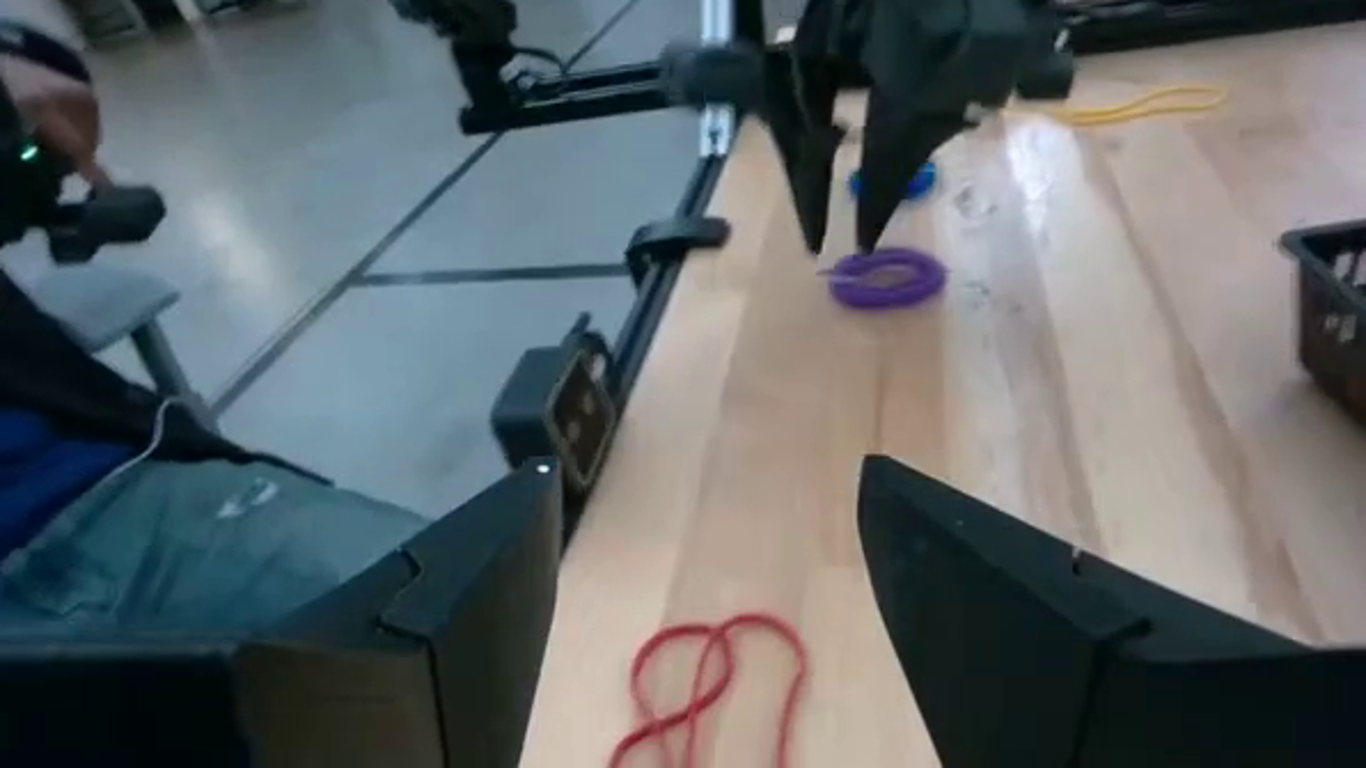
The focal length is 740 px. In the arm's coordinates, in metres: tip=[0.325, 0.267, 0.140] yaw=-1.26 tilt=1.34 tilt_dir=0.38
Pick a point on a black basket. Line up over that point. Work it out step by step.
Black basket: pixel (1328, 248)
Going straight down, the gripper lands: below the picture
Gap right in the picture ≈ 0.207 m
Gap up in the picture ≈ 0.150 m
Picture right, in the arm's axes = (cos(yaw), sin(yaw)) = (cos(-1.26), sin(-1.26)) = (0.306, -0.952)
Picture up, in the arm's axes = (-sin(yaw), cos(yaw)) = (0.952, 0.306)
Move = gap right · picture right + gap up · picture up = 0.207 · (0.306, -0.952) + 0.150 · (0.952, 0.306) = (0.206, -0.151) m
New position = tip + move = (0.325, 0.267) + (0.206, -0.151) = (0.531, 0.116) m
Length of the move = √(0.206² + (-0.151)²) = 0.255 m
Lined up already (within 0.02 m)? 0.255 ≥ 0.02, so no
